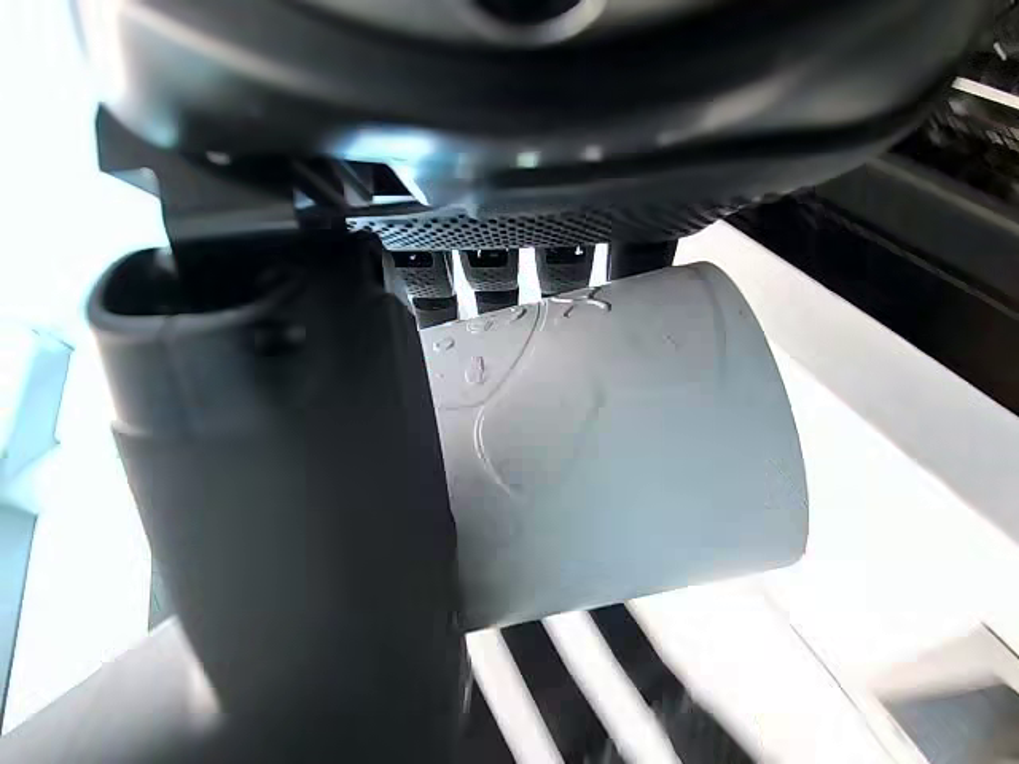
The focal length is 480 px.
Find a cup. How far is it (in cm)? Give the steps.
Pixel: (637, 462)
Endpoints: (579, 291), (647, 594)
Apparent size = √((647 - 579)² + (594 - 291)²) = 311 px
Real size ≈ 5.9 cm
Distance from the camera = focal length × real size / apparent size = 480 × 5.9 / 311 = 9.1 cm
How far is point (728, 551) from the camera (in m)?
0.09
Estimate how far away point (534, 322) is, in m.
0.10
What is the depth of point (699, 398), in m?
0.09
